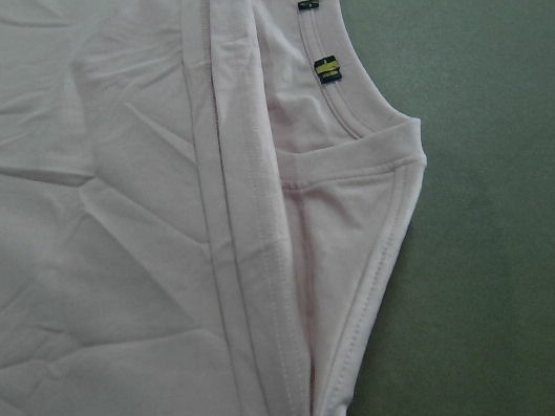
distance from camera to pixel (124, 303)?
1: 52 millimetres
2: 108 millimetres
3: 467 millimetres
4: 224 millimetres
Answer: 4
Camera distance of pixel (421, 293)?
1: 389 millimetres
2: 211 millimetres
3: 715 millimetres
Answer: 2
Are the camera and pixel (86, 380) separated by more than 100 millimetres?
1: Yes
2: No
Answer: 1
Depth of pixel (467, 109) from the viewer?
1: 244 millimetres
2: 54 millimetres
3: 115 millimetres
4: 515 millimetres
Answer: 1
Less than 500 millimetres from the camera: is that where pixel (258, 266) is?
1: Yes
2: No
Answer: 1
